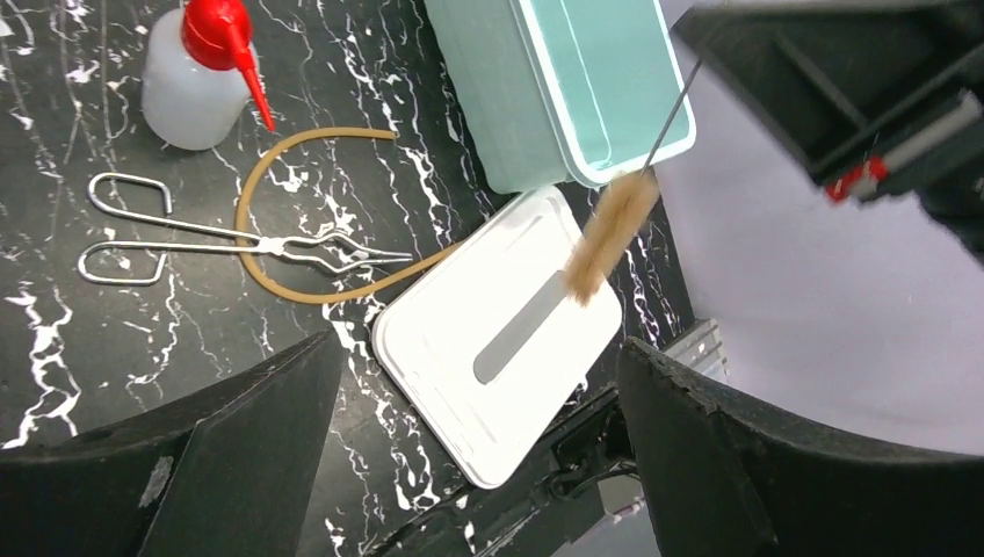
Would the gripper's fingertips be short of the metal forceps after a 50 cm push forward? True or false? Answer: false
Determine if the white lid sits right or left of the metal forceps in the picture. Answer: right
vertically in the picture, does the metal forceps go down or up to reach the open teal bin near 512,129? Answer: up
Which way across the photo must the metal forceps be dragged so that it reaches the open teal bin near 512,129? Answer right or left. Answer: right
